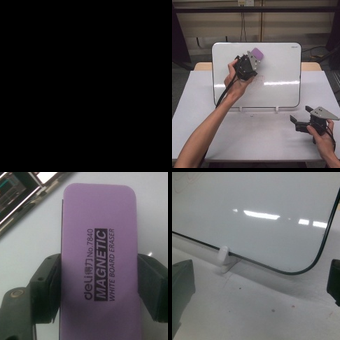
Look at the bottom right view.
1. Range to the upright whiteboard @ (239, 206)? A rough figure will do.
Depth: 19 cm.
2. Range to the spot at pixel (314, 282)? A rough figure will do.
Depth: 19 cm.
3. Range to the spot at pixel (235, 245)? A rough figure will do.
Depth: 19 cm.
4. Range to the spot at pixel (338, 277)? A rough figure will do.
Depth: 9 cm.
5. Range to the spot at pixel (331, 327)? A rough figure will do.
Depth: 14 cm.
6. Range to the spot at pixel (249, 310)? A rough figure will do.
Depth: 16 cm.
